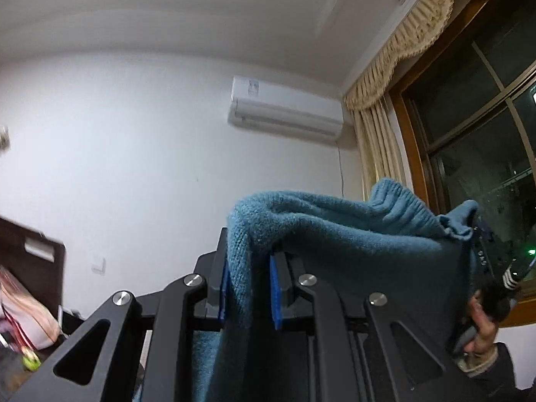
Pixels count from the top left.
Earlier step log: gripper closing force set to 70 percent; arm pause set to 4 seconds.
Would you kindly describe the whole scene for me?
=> The camera looks up at a room with plain white walls, where a dark two-fingered gripper holds up a blue cloth. An air conditioner is mounted high on the wall beside a cream curtain and a brown-framed window that looks dark outside. At the right edge, a person's hand is holding a dark device, and some colourful items are partly visible at the lower left.
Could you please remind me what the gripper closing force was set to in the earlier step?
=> The gripper closing force was set to 70 percent.
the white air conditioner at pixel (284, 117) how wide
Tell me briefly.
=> 0.35 m or so.
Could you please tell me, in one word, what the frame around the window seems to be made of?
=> Wood
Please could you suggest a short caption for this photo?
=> Gripper holding up a blue cloth indoors
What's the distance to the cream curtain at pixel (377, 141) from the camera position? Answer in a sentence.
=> I'd estimate 1.48 m.
